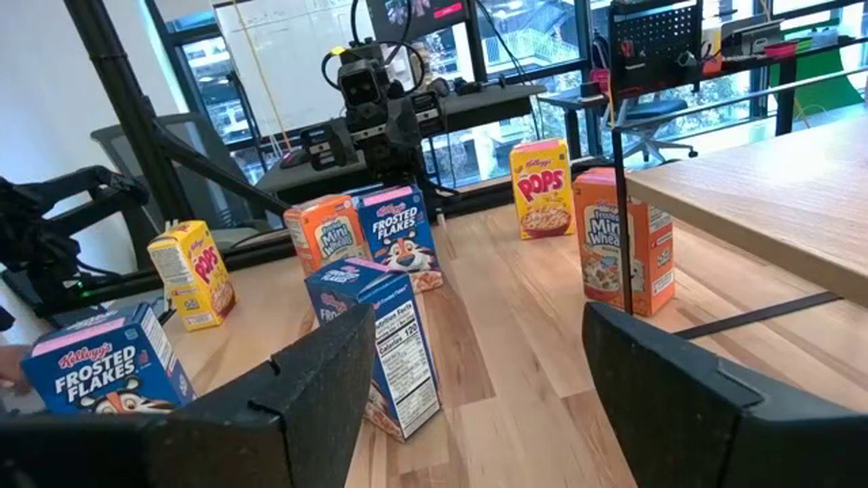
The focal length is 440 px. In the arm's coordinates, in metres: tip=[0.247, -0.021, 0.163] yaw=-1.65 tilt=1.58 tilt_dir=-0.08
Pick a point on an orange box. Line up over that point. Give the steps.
Orange box: at (648, 222)
Going straight down, the gripper lands: below the picture
Gap right in the picture: about 0.144 m
Gap up in the picture: about 0.245 m
Picture right, in the arm's axes = (cos(yaw), sin(yaw)) = (cos(-1.65), sin(-1.65)) = (-0.079, -0.997)
Picture up, in the arm's axes = (-sin(yaw), cos(yaw)) = (0.997, -0.079)
Move = gap right * picture right + gap up * picture up = 0.144 * (-0.079, -0.997) + 0.245 * (0.997, -0.079) = (0.233, -0.163) m
Target = tip + move = (0.247, -0.021) + (0.233, -0.163) = (0.480, -0.184) m
Length of the move = sqrt(0.233^2 + (-0.163)^2) = 0.284 m
Lined up before moving (within 0.02 m)? 0.284 >= 0.02, so no
